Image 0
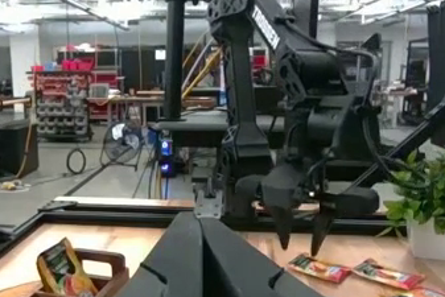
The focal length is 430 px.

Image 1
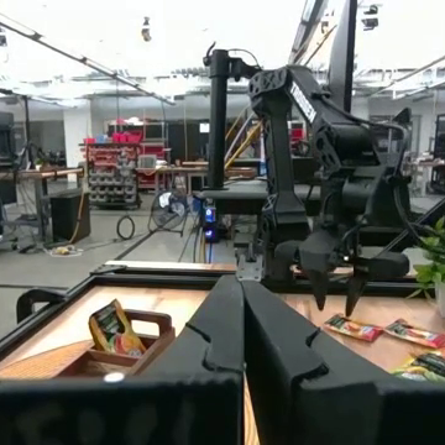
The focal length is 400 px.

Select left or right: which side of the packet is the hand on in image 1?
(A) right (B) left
(A) right
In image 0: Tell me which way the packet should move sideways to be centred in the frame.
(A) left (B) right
(B) right
